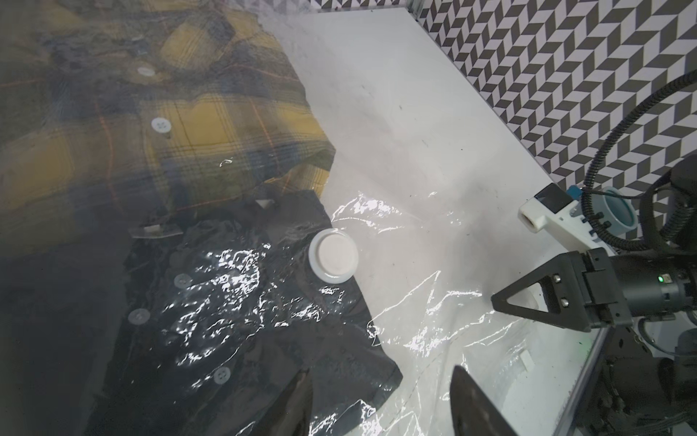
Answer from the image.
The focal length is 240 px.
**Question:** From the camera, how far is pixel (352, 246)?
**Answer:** I'd estimate 11.0in.

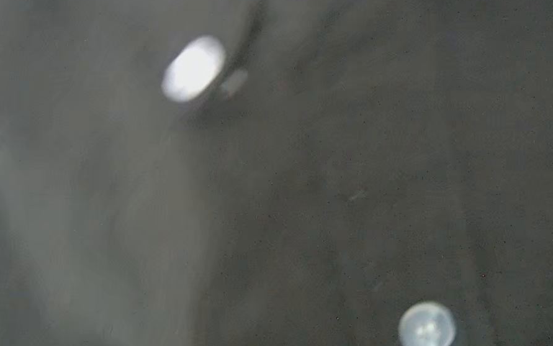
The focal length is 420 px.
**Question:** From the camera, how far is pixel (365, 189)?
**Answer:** I'd estimate 4.2in.

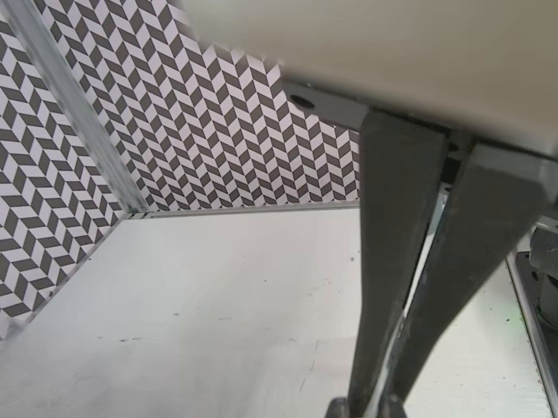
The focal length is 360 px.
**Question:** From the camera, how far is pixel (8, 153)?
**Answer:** I'd estimate 23.8in.

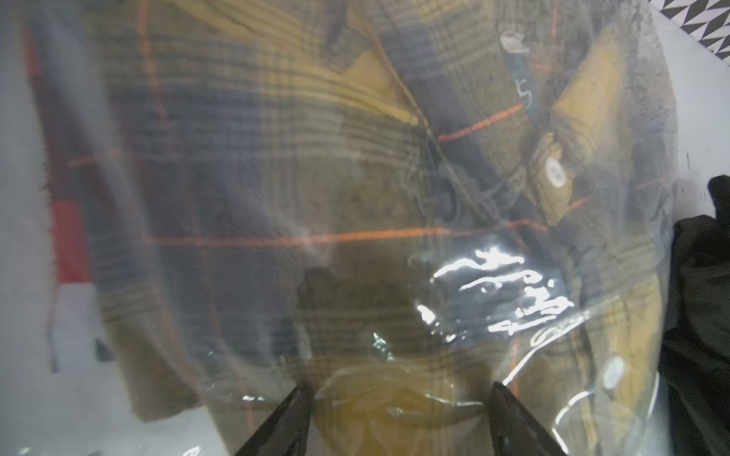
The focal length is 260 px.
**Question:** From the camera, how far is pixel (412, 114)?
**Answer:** I'd estimate 3.3in.

